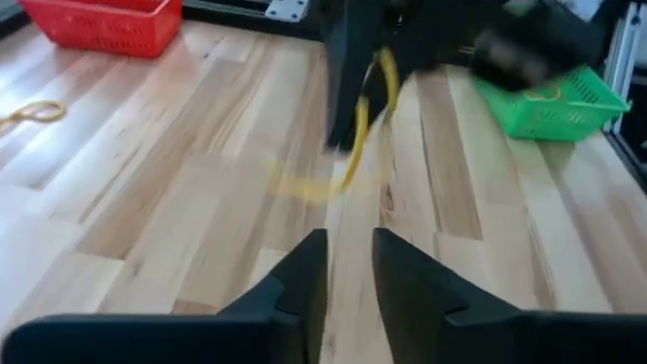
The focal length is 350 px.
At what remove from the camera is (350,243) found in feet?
0.885

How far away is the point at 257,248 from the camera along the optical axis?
0.257 meters

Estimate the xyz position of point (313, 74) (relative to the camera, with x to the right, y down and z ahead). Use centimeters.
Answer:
(-1.2, -13.2, 43.2)

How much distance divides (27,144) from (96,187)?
8.7 cm

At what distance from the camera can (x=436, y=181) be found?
32.8 cm

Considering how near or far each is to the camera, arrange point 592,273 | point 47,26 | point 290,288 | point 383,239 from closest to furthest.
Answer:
point 290,288 → point 383,239 → point 592,273 → point 47,26

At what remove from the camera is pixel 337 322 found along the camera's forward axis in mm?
226

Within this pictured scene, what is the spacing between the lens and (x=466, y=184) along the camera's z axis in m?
0.330

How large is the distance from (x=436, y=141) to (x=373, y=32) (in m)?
0.249

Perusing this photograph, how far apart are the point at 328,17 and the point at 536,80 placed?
110 millimetres

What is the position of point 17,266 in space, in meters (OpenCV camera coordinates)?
(-0.201, 0.056, 0.226)

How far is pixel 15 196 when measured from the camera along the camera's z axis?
10.32 inches

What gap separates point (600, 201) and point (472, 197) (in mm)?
133

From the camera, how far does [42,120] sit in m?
0.322

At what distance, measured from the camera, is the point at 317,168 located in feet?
1.057

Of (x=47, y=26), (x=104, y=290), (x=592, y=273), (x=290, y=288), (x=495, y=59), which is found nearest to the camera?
(x=290, y=288)

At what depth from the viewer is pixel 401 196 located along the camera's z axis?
310mm

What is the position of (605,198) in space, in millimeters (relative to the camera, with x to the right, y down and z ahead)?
(276, 16, 339)

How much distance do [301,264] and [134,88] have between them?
1.226ft

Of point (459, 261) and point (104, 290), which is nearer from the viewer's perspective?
point (104, 290)

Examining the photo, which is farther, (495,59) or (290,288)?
(495,59)

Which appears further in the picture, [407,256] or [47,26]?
[47,26]

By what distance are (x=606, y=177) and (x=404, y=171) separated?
222 millimetres
